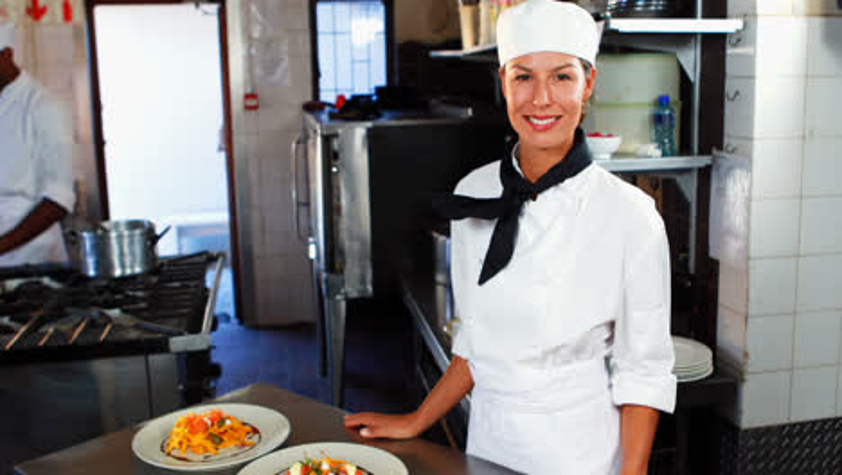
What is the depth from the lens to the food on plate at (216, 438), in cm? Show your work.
Opposite edges: (162, 446), (258, 430)
Physical size parallel to the image plane ≈ 18.2 cm
Apparent size = √((258 - 162)² + (446 - 430)²) = 97 px
Focal length ≈ 810 px
Depth = focal length · physical size / apparent size = 810 · 18.2 / 97 = 152.0 cm
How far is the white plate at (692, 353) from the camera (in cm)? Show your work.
Opposite edges: (674, 351), (712, 351)
Physical size parallel to the image plane ≈ 11.3 cm
Apparent size = 712 - 674 = 38 px
Depth = focal length · physical size / apparent size = 810 · 11.3 / 38 = 240.9 cm
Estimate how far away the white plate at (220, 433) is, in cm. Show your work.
Opposite edges: (131, 448), (290, 426)
Physical size parallel to the image plane ≈ 30.4 cm
Apparent size = √((290 - 131)² + (448 - 426)²) = 161 px
Depth = focal length · physical size / apparent size = 810 · 30.4 / 161 = 152.9 cm
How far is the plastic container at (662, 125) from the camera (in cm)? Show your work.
Opposite edges: (663, 94), (664, 156)
Physical size parallel to the image plane ≈ 19.3 cm
Apparent size = √((664 - 663)² + (156 - 94)²) = 62 px
Depth = focal length · physical size / apparent size = 810 · 19.3 / 62 = 252.1 cm
